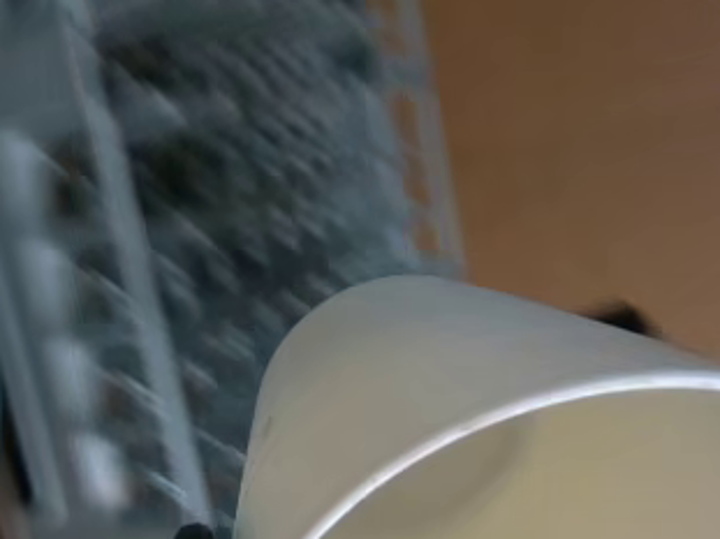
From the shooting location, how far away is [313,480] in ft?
0.263

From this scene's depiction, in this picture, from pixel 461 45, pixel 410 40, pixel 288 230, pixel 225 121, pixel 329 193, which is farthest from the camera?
pixel 461 45

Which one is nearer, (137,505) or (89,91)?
(89,91)

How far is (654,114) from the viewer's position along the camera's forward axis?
2.699ft

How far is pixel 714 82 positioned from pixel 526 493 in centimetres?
75.3

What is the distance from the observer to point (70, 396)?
27.7cm

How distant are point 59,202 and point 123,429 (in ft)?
0.293

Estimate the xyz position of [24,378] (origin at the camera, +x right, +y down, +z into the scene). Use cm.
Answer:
(-13.3, 4.3, 27.9)

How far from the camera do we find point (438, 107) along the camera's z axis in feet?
2.885

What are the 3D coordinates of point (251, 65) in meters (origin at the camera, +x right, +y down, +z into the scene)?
(-0.082, -0.150, 0.555)

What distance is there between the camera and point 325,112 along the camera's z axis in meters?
0.650

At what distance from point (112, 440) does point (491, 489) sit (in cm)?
17.6

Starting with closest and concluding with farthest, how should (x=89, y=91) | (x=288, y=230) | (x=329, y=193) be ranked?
1. (x=89, y=91)
2. (x=288, y=230)
3. (x=329, y=193)

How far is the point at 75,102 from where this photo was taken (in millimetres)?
248

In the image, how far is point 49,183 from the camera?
259 millimetres

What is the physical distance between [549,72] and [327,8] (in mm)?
287

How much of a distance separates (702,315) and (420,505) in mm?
783

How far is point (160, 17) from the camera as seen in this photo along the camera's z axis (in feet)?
1.513

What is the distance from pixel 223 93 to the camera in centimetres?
51.8

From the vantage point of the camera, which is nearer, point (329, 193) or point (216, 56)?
point (216, 56)

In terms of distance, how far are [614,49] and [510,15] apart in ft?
0.358

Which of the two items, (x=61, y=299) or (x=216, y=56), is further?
(x=216, y=56)

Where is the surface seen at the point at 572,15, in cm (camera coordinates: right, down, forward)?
(20.9, -25.7, 81.9)
